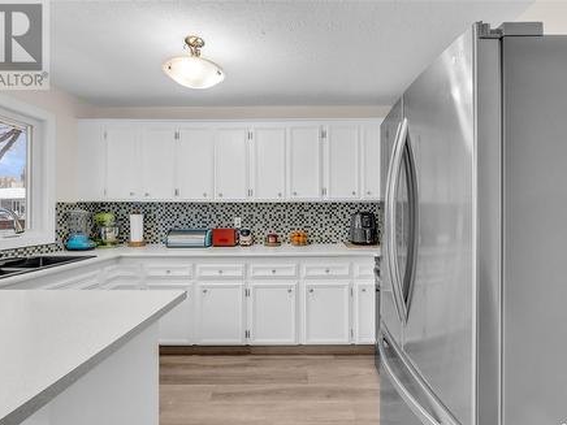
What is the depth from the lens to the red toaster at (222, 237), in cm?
354.3
